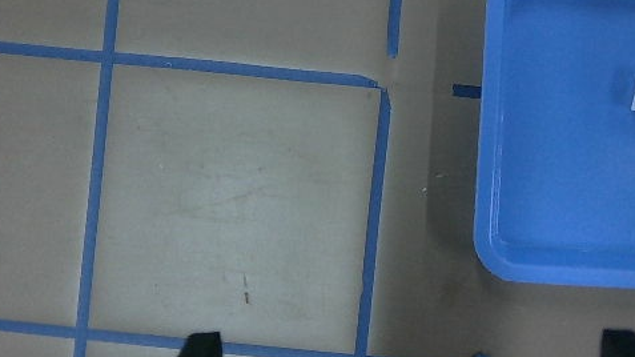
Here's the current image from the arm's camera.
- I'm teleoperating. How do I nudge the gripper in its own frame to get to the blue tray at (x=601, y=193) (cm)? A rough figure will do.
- right: 19cm, then down: 5cm, then forward: 36cm
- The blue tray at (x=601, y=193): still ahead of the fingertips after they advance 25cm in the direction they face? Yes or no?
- yes
